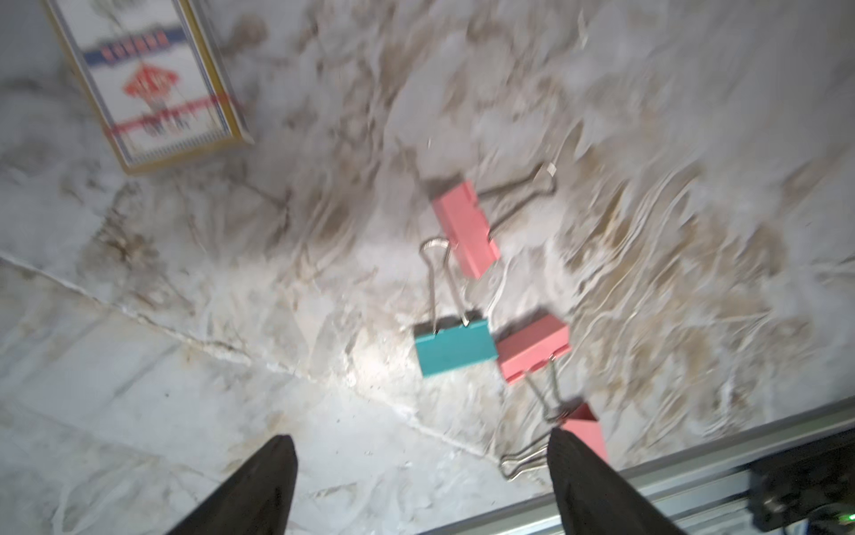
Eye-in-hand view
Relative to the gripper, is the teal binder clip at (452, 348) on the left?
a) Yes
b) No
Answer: b
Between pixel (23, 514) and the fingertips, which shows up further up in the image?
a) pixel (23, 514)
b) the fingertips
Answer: b
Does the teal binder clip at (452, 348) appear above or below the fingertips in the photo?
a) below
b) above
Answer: b
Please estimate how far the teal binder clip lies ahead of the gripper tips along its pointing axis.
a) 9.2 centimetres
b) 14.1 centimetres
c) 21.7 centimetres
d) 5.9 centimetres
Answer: a
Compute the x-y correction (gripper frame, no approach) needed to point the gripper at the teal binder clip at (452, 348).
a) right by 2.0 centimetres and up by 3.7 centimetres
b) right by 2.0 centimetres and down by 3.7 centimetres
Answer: b
